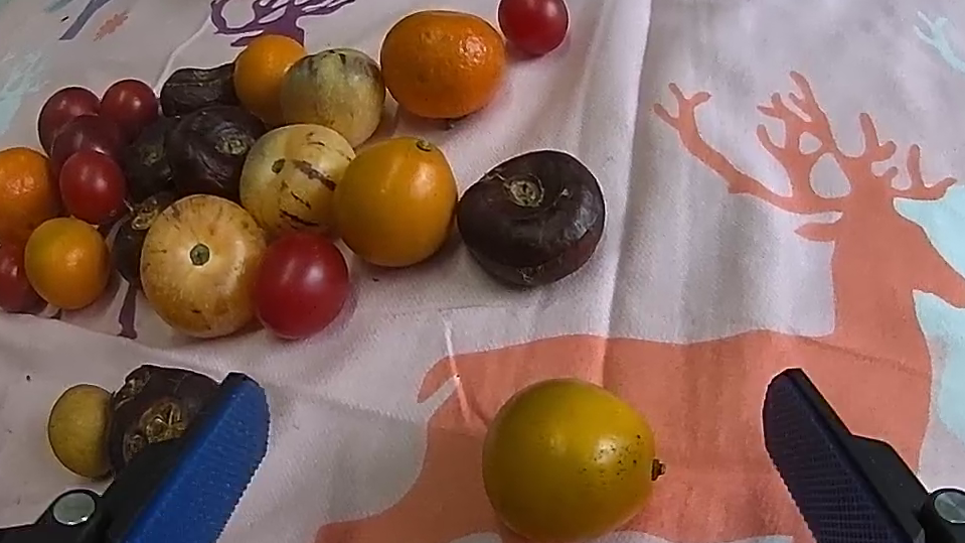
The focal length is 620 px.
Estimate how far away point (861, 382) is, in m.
0.141
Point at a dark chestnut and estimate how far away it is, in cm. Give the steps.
Position in the image: (533, 219)
Edges: (470, 251), (599, 187)
Size in pixels = √((599 − 470)² + (251 − 187)²) = 144 px
True size ≈ 4.1 cm
Distance from the camera = focal length × true size / size in pixels = 620 × 4.1 / 144 = 17.7 cm
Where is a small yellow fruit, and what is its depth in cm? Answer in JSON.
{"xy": [81, 419], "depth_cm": 14.3}
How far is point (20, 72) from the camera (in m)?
0.350
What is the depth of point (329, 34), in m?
0.285
